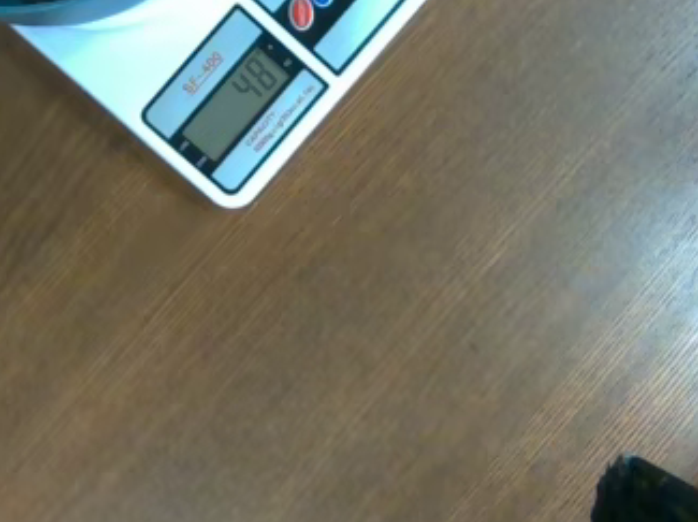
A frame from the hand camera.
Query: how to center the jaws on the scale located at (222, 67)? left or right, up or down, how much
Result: left by 27 millimetres and up by 4 millimetres
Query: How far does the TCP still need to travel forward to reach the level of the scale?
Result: 246 millimetres
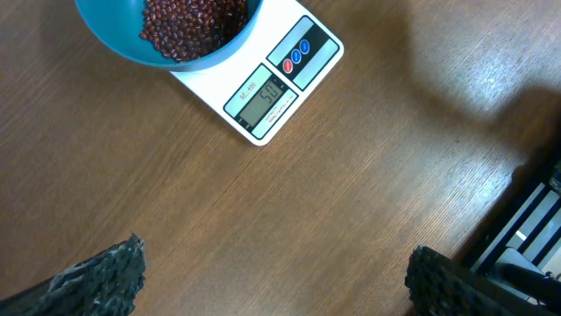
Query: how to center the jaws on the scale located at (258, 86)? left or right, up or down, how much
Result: left by 26 millimetres and up by 5 millimetres
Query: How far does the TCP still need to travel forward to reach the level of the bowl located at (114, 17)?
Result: 227 millimetres
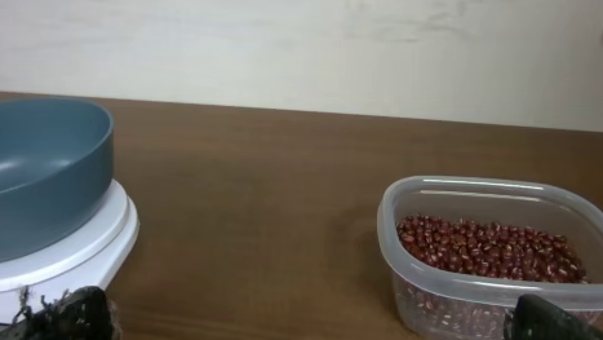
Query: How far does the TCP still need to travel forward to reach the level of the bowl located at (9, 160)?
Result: 261 millimetres
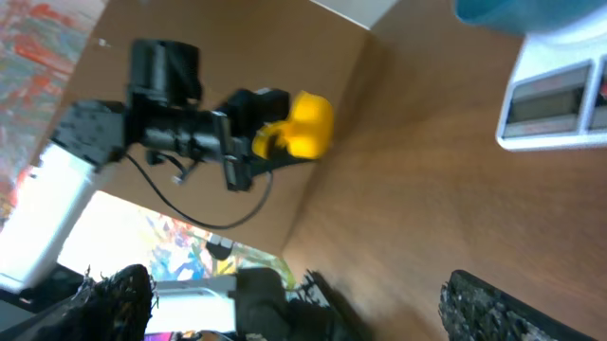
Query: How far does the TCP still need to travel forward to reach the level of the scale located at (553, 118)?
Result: 169 millimetres
